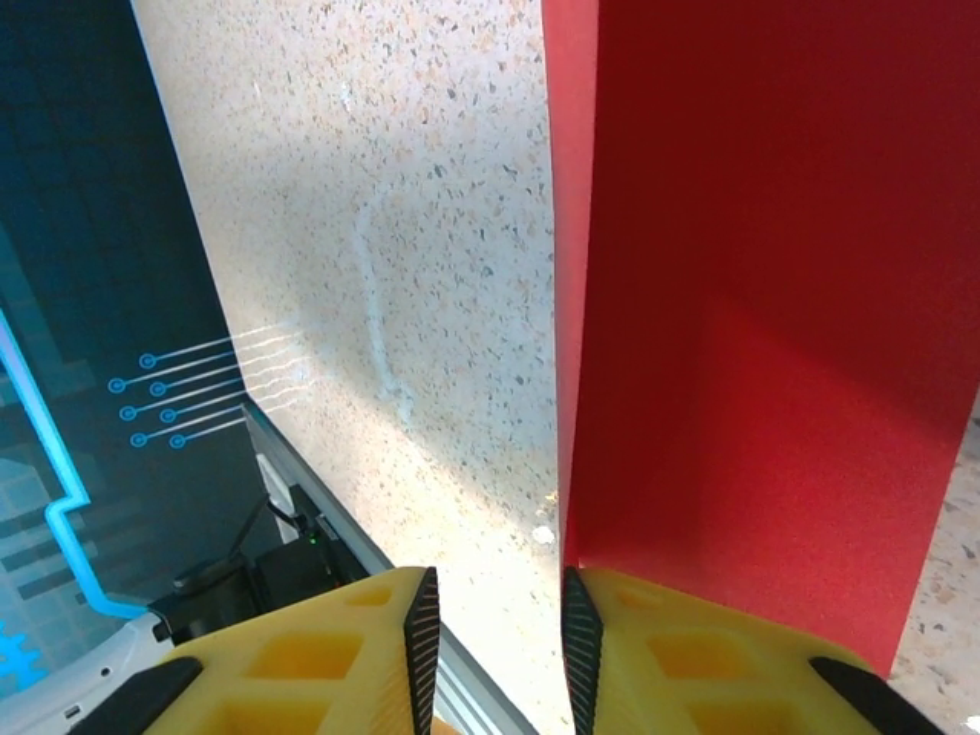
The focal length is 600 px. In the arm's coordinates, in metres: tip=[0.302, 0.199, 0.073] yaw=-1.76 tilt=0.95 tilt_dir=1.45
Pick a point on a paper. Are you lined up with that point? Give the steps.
Paper: pixel (751, 307)
Spot straight below the gripper: (752, 445)
Error right in the image: about -0.007 m
Error up in the image: about 0.029 m
Image right, in the arm's axes = (cos(yaw), sin(yaw)) = (cos(-1.76), sin(-1.76)) = (-0.188, -0.982)
Image up, in the arm's axes = (-sin(yaw), cos(yaw)) = (0.982, -0.188)
Move = error right * image right + error up * image up = -0.007 * (-0.188, -0.982) + 0.029 * (0.982, -0.188) = (0.030, 0.001) m
Target = tip + move = (0.302, 0.199) + (0.030, 0.001) = (0.332, 0.200) m
Distance to move = sqrt(0.030^2 + 0.001^2) = 0.030 m
Lined up (within 0.02 m)? 0.030 >= 0.02, so no
